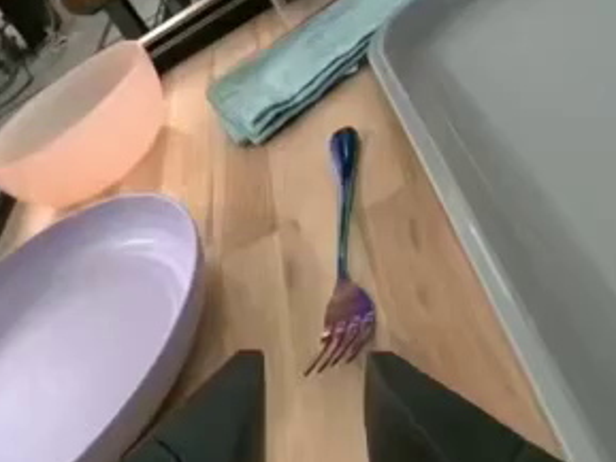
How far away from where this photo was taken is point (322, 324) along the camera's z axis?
1.011 feet

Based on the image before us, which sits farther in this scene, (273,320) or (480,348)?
(273,320)

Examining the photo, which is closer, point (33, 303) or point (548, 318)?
point (548, 318)

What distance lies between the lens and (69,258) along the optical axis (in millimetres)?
465

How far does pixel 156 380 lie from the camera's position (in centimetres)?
29.9

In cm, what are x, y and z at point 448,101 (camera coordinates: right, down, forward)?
(7.5, -7.0, 38.6)

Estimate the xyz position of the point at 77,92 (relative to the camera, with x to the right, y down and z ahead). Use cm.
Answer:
(-22.0, -13.1, 65.0)

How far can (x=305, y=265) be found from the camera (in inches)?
13.63

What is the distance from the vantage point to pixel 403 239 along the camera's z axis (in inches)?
12.72

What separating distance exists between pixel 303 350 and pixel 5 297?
0.878ft

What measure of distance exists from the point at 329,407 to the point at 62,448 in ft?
0.49

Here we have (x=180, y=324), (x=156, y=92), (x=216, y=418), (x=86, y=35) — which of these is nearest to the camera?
(x=216, y=418)

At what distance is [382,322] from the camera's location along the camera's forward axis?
0.29 metres

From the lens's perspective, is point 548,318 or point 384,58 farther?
point 384,58

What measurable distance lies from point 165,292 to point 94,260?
9.0cm

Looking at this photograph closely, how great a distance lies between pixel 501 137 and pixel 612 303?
0.402 ft

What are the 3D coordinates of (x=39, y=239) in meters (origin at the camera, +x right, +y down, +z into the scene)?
(-0.189, 0.006, 0.472)

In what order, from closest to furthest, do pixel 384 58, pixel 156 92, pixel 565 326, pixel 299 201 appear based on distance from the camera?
pixel 565 326, pixel 299 201, pixel 384 58, pixel 156 92

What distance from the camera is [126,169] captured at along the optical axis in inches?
22.29

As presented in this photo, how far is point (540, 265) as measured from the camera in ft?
0.86

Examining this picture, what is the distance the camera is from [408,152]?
37.4 cm

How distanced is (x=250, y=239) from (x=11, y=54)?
16.306 ft

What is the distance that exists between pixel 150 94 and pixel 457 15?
25.5 cm
